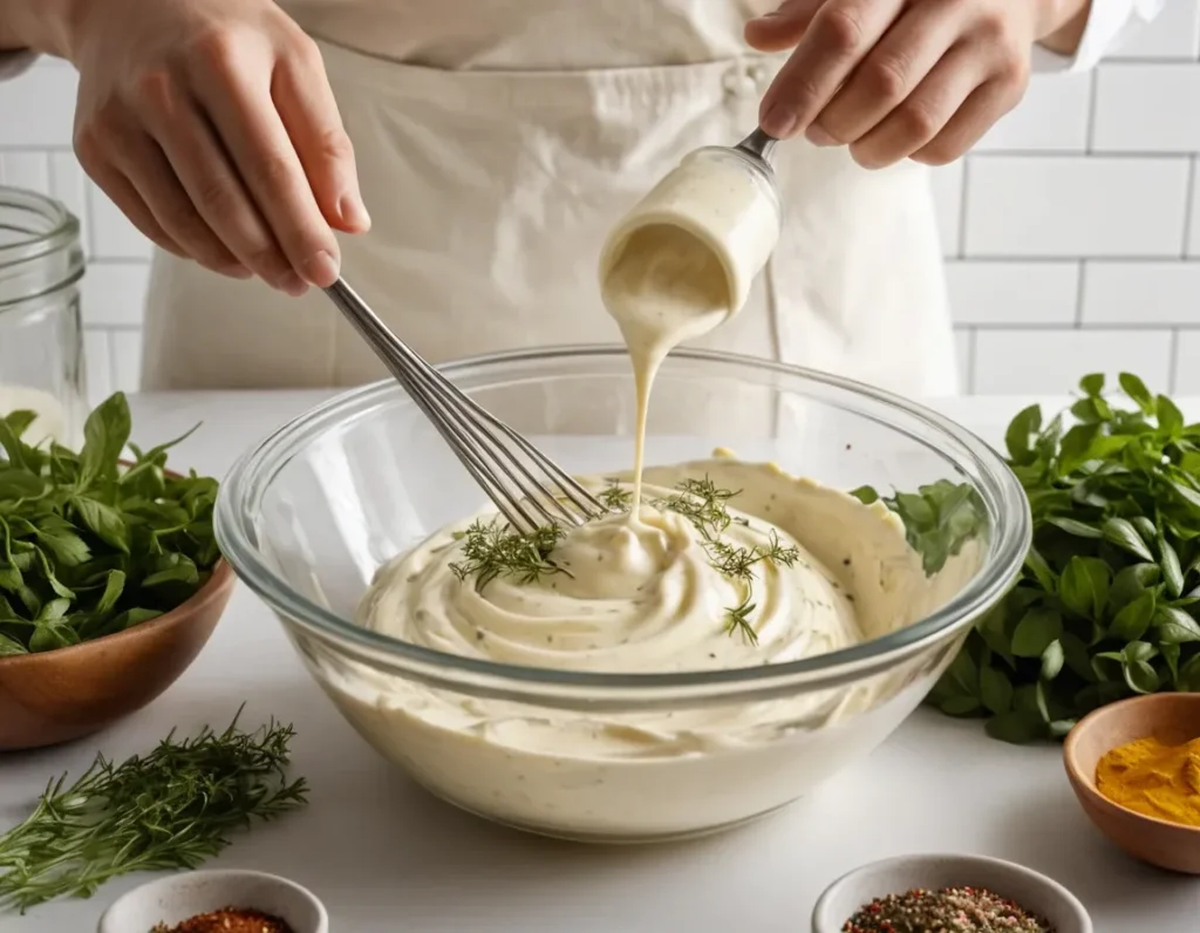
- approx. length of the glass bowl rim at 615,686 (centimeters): 25.1
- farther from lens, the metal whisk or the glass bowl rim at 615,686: metal whisk
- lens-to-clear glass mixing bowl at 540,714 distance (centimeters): 72.1
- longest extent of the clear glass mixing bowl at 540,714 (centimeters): 24.1
